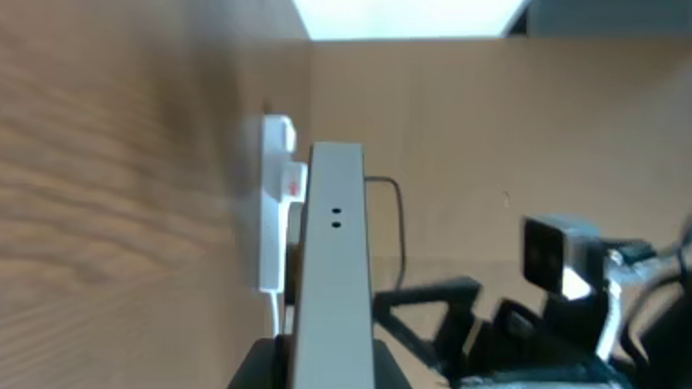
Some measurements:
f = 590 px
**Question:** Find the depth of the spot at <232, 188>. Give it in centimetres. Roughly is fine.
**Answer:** Estimated at 55 centimetres.

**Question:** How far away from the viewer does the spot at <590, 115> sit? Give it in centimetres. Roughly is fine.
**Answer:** Somewhere near 106 centimetres.

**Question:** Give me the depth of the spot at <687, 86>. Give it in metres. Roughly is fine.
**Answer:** The depth is 1.05 metres.

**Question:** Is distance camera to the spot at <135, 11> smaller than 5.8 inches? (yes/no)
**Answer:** no

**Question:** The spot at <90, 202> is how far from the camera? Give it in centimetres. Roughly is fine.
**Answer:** 28 centimetres.

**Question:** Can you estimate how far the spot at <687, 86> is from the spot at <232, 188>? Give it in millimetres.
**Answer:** roughly 884 millimetres

